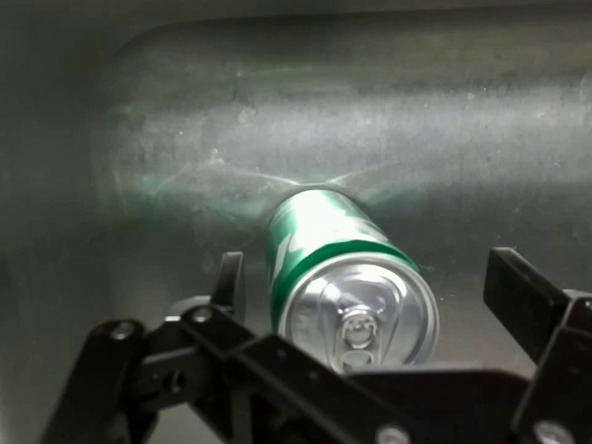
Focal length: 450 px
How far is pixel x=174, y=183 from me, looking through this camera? Depth: 23.5 centimetres.
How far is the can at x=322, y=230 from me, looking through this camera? Depth: 17.3 centimetres.
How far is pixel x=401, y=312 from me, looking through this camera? Depth: 15.5 centimetres.
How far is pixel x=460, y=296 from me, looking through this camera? Depth: 26.6 centimetres.
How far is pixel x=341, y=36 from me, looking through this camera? Depth: 22.5 centimetres.
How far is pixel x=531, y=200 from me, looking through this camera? Depth: 25.5 centimetres.
